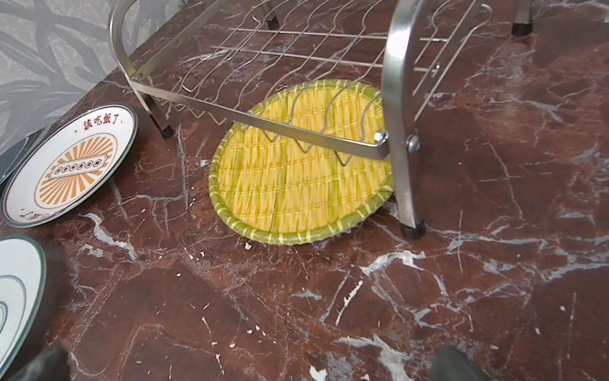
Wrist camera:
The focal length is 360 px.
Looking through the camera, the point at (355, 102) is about 35.3 cm away.
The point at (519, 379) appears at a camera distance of 21.5 cm.
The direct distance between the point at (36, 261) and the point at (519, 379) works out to 39.3 cm.
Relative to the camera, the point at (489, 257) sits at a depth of 25.5 cm.
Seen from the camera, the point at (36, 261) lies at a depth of 33.3 cm.
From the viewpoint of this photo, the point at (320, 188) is 31.0 cm away.
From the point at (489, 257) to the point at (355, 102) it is 16.7 cm.
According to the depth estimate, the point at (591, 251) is 24.4 cm from the camera.
